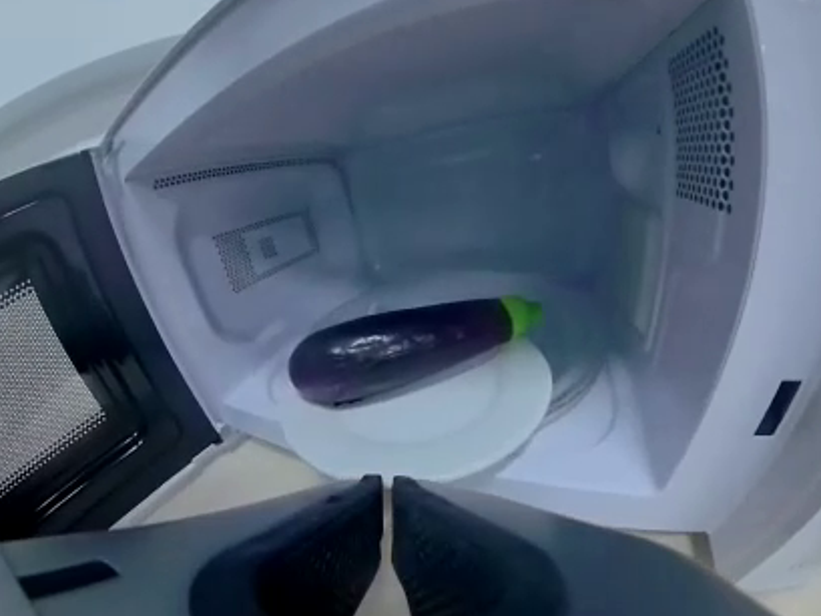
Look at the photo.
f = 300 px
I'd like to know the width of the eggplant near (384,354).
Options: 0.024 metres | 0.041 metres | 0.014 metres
0.041 metres

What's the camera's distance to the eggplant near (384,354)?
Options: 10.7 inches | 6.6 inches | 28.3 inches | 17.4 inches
6.6 inches

